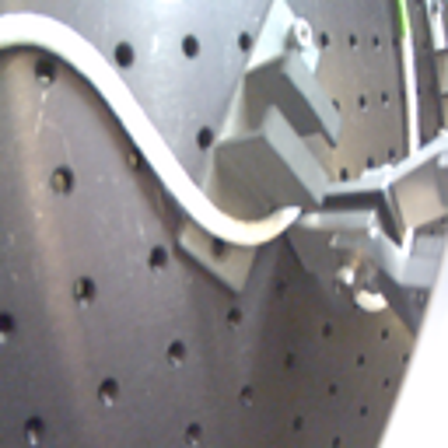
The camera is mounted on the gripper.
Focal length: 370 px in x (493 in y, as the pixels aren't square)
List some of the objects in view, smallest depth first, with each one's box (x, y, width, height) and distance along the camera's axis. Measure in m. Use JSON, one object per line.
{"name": "white cable", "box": [0, 14, 301, 231], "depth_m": 0.083}
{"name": "gray metal bracket", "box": [178, 0, 162, 294], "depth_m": 0.112}
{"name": "silver metal screw", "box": [287, 18, 25, 31], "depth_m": 0.139}

